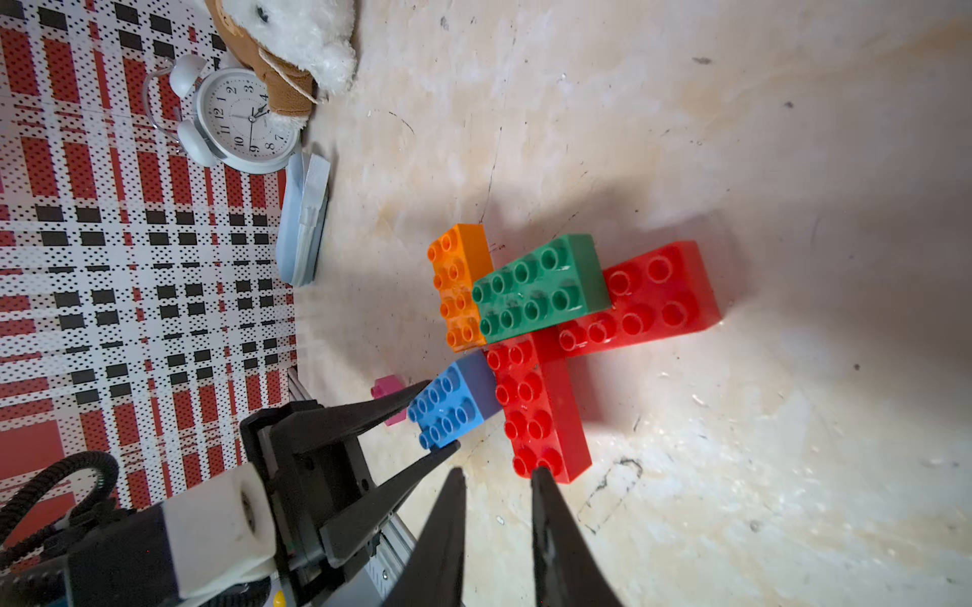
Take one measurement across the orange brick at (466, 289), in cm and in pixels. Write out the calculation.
True span ~ 6.3 cm
Endpoints: (453, 227), (479, 347)
Span in pixels = sqrt((479 - 453)**2 + (347 - 227)**2) = 123 px
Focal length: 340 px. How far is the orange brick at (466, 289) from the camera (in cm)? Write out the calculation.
Depth = focal length * true span / span in pixels = 340 * 6.3 / 123 = 17.4 cm
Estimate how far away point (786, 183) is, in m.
0.116
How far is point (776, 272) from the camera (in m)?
0.120
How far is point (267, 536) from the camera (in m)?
0.130
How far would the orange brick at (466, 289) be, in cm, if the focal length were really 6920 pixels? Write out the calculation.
Depth = focal length * true span / span in pixels = 6920 * 6.3 / 123 = 354.4 cm
